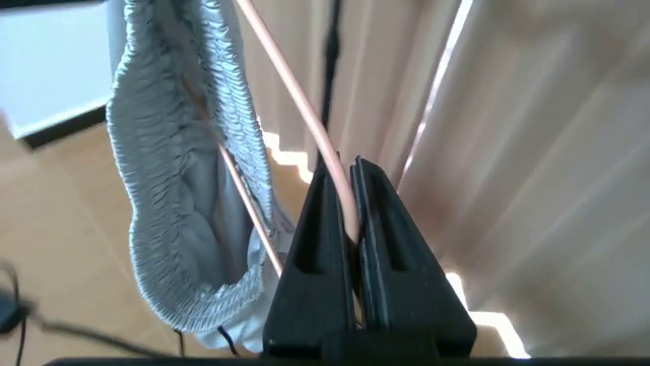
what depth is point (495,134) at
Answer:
Point (495,134) is at a depth of 70.5 cm.
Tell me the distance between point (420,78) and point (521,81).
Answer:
A straight line from point (420,78) to point (521,81) would be 20.5 cm long.
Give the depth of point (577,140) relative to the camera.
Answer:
From where the picture was taken, point (577,140) is about 60.1 cm away.
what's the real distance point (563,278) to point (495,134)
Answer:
Straight-line distance, point (563,278) to point (495,134): 40.8 cm.
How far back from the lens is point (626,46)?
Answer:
Point (626,46) appears at a camera distance of 48.3 cm.
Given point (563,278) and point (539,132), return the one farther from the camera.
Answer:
Between point (539,132) and point (563,278), the one that lies farther from the camera is point (563,278).
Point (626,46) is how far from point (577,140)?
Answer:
The Euclidean distance from point (577,140) to point (626,46) measures 17.2 cm.
